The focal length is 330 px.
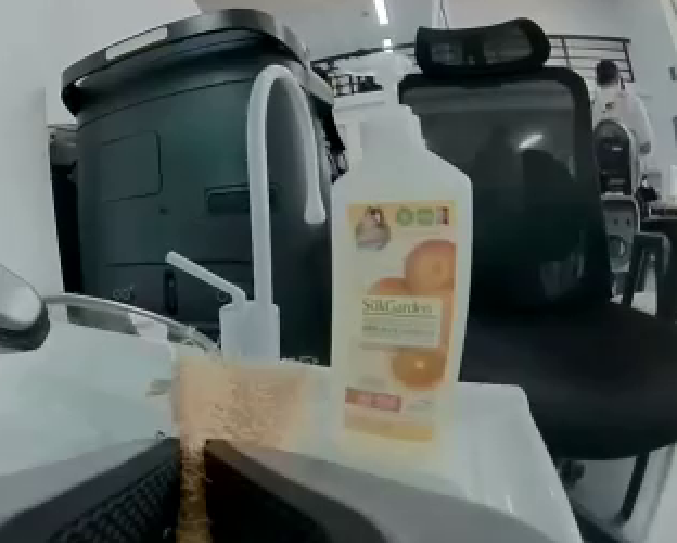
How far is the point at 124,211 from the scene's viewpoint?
52.4 cm

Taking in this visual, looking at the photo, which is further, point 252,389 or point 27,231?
point 27,231

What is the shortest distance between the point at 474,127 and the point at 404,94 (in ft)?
0.621

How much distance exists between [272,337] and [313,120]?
0.442 meters

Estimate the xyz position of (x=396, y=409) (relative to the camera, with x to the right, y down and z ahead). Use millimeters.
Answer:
(48, 103, 252)

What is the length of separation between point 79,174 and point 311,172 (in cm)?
50.0

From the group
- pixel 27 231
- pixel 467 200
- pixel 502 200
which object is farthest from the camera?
pixel 502 200

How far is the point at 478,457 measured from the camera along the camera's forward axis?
0.844 feet

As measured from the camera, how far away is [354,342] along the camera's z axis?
25.3 cm

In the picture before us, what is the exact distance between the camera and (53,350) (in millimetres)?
370

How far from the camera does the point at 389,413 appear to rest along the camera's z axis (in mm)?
254

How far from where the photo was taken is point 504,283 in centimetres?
79.2

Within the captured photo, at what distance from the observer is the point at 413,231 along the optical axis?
0.753 feet

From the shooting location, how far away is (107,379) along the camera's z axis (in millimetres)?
334

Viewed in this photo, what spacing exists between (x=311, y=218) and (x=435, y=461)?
330 mm

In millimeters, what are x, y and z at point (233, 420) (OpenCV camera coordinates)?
(-36, 57, 112)

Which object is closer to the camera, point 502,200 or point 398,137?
point 398,137

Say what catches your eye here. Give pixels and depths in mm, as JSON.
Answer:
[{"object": "orange-labelled soap bottle", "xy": [404, 276], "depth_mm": 236}, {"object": "white faucet", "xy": [261, 198], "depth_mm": 269}]
